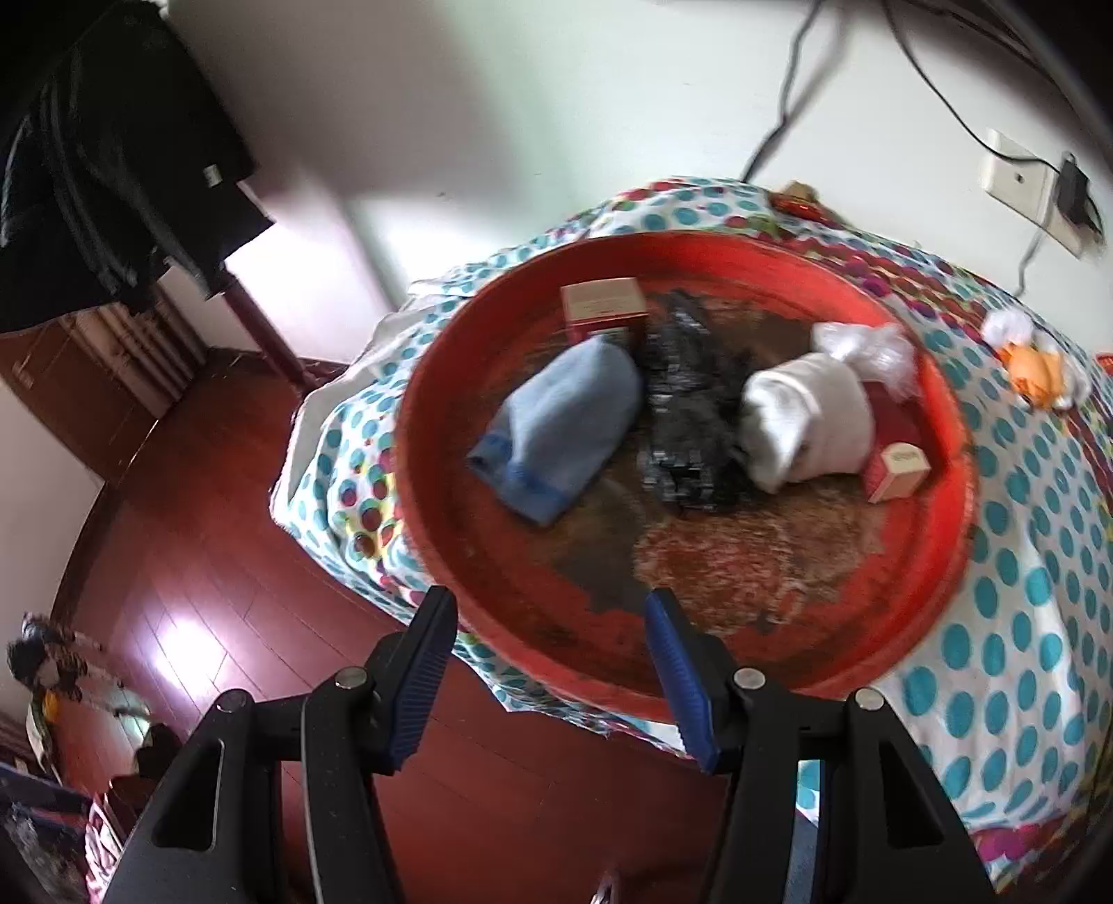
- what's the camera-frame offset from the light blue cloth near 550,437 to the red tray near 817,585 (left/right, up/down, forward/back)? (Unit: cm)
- 12.5 centimetres right, 6.9 centimetres down and 3.9 centimetres back.
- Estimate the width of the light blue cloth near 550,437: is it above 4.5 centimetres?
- Yes.
